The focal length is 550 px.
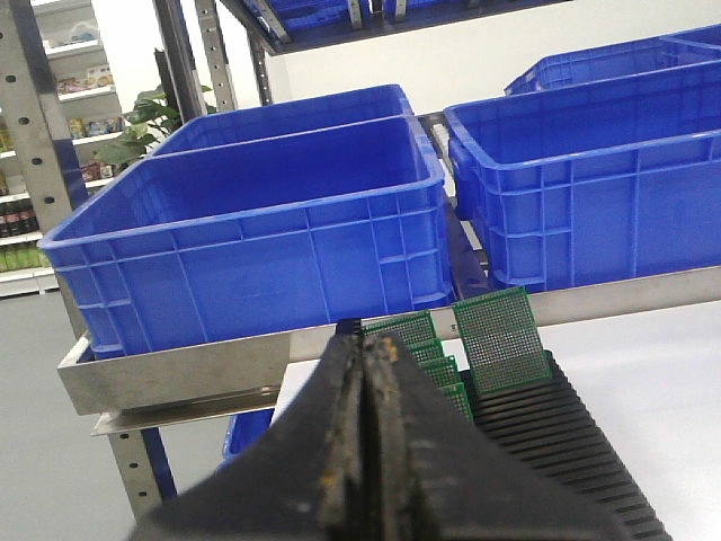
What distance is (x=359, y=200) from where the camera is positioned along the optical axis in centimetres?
54.7

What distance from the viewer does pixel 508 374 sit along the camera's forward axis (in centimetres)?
43.7

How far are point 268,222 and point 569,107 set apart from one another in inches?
19.85

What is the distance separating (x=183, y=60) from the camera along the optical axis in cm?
122.0

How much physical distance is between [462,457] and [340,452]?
1.5 centimetres

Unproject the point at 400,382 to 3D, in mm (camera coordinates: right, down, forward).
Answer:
(6, 22, 91)

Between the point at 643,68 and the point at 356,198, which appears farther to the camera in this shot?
the point at 643,68

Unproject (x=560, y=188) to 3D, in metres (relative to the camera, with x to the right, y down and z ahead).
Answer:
(0.197, -0.058, 0.551)

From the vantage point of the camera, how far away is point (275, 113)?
3.598 ft

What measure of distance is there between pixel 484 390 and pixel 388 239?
0.191 meters

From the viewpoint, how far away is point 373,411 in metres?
0.104

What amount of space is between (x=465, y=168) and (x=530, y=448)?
355 millimetres

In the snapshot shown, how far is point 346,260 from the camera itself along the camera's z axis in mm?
578

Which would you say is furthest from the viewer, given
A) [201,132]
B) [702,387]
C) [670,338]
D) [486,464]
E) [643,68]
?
[643,68]

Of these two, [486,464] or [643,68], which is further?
[643,68]

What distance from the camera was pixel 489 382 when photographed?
438 millimetres

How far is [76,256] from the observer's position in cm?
56.3

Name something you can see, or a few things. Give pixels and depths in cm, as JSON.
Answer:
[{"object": "rack", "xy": [573, 428], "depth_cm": 38.0}]
